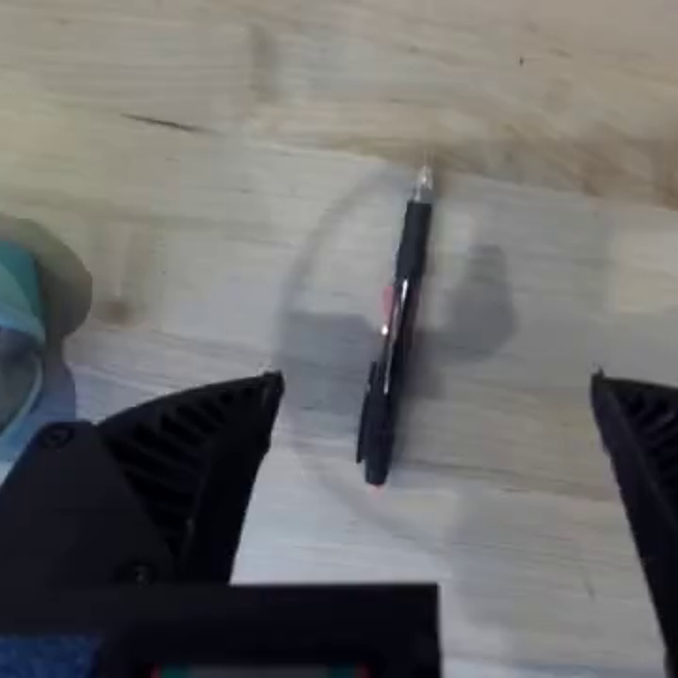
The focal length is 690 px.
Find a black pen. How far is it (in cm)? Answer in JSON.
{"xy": [387, 379], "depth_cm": 30.3}
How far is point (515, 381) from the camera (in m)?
0.311
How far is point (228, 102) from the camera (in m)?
0.294
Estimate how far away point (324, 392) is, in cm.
31.1
